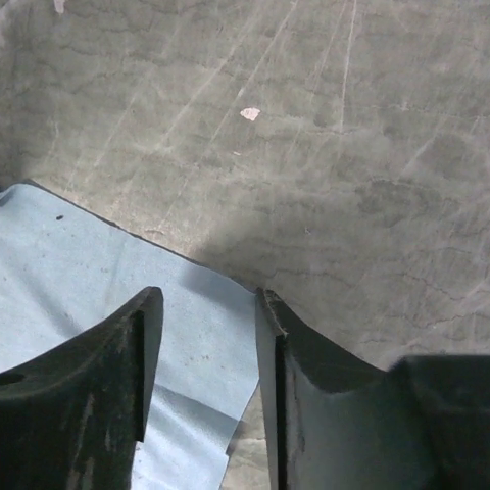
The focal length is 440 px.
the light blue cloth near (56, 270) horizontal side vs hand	left
